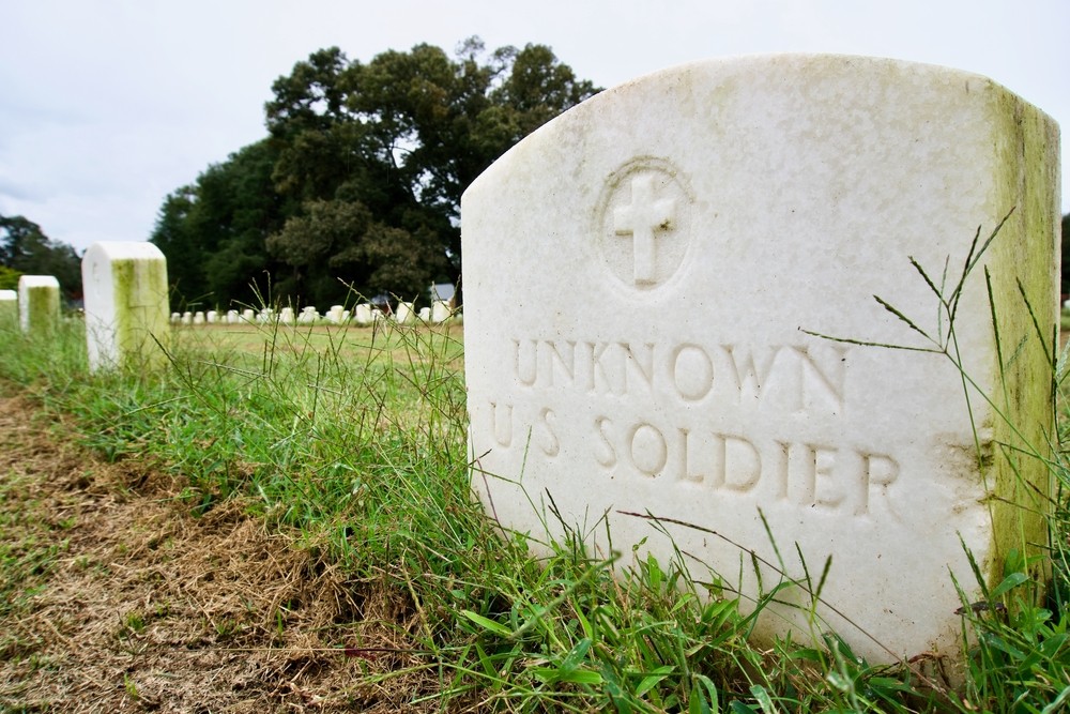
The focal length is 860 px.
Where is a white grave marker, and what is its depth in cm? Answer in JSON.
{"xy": [723, 307], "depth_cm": 50.0}
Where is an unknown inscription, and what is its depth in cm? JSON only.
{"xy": [689, 412], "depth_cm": 51.9}
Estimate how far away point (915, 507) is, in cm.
45.0
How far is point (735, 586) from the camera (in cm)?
50.7
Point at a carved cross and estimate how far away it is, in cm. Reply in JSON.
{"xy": [644, 225], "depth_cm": 53.2}
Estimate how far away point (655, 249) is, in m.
0.531
